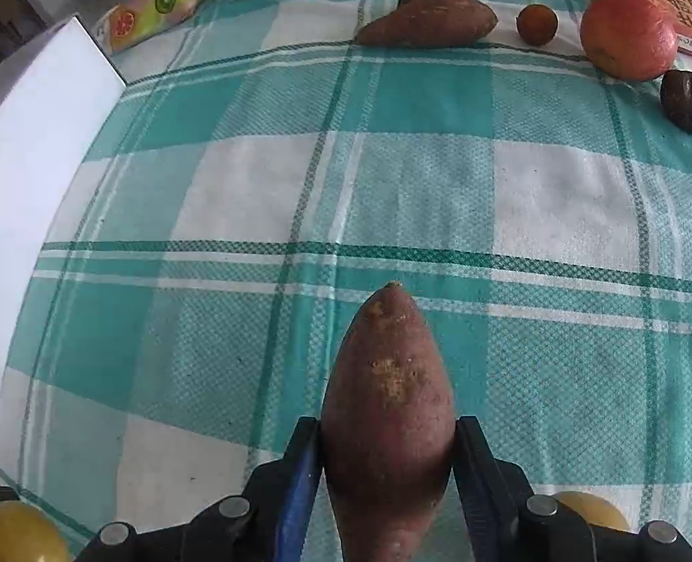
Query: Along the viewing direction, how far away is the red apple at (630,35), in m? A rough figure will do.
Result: 0.17
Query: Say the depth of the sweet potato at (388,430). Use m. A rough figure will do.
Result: 0.09
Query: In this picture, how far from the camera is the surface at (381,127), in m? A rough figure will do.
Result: 0.22
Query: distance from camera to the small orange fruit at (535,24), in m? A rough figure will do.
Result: 0.22
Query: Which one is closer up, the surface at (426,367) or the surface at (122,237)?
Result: surface at (426,367)
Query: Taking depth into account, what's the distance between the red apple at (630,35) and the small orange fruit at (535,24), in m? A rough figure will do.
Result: 0.07
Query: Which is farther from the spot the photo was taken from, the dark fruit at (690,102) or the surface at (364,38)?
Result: surface at (364,38)
